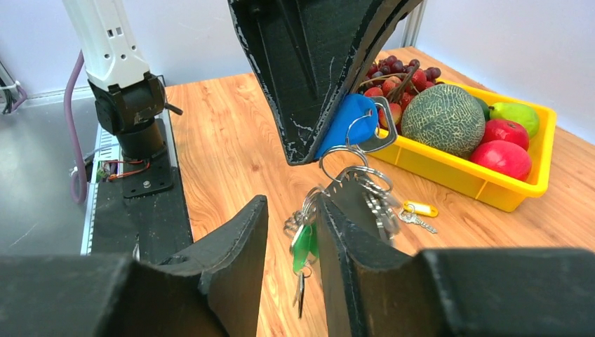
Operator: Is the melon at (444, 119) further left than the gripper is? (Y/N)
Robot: N.
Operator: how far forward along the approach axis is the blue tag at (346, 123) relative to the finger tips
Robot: Roughly 2.2 cm.
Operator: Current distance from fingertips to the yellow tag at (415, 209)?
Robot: Roughly 32.9 cm.
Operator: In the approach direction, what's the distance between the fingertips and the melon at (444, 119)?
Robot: Roughly 24.0 cm.
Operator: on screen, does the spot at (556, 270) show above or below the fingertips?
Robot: Below.
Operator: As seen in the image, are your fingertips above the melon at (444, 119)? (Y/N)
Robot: N.
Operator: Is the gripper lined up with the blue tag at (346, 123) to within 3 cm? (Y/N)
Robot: N.
